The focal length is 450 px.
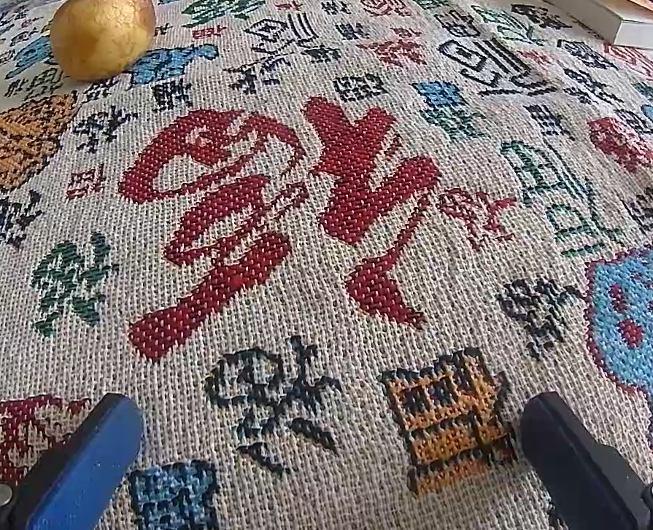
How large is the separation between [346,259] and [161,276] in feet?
0.197

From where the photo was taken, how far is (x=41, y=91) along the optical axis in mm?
225

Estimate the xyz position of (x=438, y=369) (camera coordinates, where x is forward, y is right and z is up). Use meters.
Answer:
(0.118, 0.031, -0.029)

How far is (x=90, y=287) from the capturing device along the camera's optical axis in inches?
5.36

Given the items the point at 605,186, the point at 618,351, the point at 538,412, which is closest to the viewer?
the point at 538,412

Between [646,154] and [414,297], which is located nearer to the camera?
[414,297]

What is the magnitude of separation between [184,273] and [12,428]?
0.076m

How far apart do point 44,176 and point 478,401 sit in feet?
0.642

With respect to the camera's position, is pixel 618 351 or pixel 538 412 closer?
pixel 538 412

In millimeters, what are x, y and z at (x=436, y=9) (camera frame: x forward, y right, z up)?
(269, 76, 178)

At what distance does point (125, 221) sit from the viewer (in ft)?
0.501

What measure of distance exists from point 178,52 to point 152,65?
17mm

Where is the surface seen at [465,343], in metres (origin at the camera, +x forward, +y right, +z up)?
(0.123, 0.040, -0.022)

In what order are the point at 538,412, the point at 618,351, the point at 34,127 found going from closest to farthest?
the point at 538,412, the point at 618,351, the point at 34,127

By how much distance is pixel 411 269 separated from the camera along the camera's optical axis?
139mm

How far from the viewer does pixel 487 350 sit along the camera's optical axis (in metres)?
0.121

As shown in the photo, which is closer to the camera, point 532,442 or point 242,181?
point 532,442

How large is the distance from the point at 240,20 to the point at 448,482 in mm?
282

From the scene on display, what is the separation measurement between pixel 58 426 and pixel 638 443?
168 millimetres

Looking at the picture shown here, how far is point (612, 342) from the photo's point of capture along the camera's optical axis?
0.119 m

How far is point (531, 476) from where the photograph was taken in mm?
98

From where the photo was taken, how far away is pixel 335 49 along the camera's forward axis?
22.1 centimetres

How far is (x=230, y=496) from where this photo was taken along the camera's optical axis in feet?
0.323
